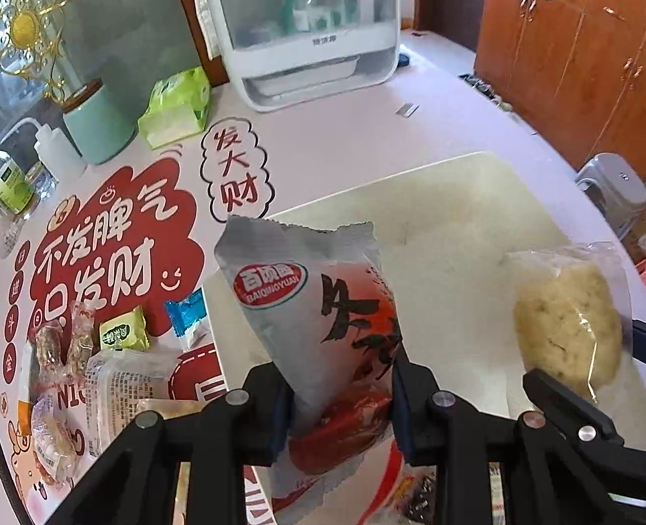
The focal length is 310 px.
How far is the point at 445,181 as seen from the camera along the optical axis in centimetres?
22.2

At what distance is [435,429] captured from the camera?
0.069m

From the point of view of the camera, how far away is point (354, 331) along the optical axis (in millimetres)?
90

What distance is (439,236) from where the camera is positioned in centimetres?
27.0

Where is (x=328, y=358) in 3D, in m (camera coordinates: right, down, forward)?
(0.002, 0.028, 0.086)

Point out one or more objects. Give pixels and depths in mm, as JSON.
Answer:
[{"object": "grey-and-red packet", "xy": [316, 314], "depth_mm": 86}]

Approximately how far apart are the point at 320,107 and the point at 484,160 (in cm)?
27.0

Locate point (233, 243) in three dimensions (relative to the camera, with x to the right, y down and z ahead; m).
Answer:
(-0.026, -0.006, 0.085)

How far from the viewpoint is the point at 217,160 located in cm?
36.6

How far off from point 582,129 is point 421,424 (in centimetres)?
180.0

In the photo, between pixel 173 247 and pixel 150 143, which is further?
pixel 150 143

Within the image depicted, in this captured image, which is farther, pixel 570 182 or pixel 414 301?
pixel 570 182

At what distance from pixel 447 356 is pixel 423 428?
16.9 centimetres

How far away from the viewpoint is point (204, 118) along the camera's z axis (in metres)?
0.407

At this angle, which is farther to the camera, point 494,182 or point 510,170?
point 494,182

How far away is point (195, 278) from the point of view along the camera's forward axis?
282 millimetres

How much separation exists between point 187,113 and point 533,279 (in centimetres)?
44.7

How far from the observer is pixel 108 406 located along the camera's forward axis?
0.593ft
